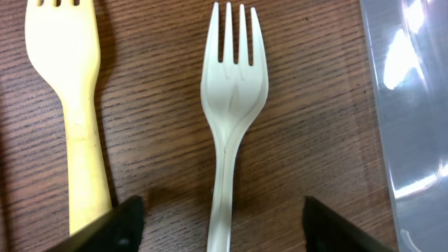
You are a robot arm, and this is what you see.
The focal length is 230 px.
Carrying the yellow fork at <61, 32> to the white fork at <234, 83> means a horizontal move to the right in the frame.
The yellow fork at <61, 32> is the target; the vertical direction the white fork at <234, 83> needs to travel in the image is up.
